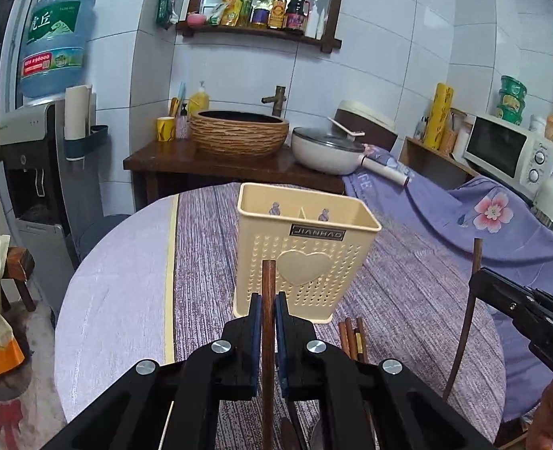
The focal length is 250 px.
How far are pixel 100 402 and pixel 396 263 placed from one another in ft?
1.657

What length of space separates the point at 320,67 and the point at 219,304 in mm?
1165

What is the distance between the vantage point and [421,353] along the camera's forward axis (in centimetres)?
27.1

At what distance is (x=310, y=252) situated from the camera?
0.786 feet

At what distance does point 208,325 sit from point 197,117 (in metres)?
0.731

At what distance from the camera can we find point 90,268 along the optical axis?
0.985ft

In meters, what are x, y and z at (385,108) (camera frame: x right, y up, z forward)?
(0.586, 0.629, 1.123)

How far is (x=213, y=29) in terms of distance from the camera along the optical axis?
0.820 metres

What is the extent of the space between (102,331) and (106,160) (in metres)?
0.817

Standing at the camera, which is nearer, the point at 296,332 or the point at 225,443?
the point at 296,332

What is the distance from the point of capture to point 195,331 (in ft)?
0.861

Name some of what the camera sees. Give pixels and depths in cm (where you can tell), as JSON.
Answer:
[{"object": "cream utensil holder", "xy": [306, 255], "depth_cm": 24.0}, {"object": "microwave", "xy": [510, 151]}, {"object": "brown chopstick", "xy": [268, 283], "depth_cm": 12.6}, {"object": "woven basin", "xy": [239, 133], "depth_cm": 75.7}, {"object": "water dispenser", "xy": [36, 159]}, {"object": "purple flowered cloth", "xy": [490, 215]}]

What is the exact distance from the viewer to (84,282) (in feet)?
0.904

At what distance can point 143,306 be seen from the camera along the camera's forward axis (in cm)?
27.3

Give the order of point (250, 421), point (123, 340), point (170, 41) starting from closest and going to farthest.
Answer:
point (250, 421), point (123, 340), point (170, 41)

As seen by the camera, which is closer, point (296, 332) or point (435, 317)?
point (296, 332)

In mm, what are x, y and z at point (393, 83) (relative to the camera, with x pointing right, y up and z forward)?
(626, 762, 1048)

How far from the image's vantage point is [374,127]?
0.939 m
